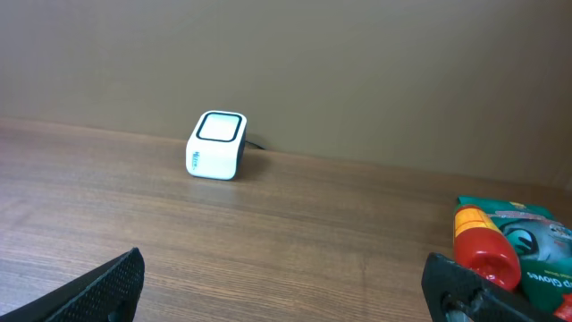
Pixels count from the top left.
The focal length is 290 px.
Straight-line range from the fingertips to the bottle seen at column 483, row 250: 31 centimetres.
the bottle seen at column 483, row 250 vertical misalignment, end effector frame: Down 15 centimetres.
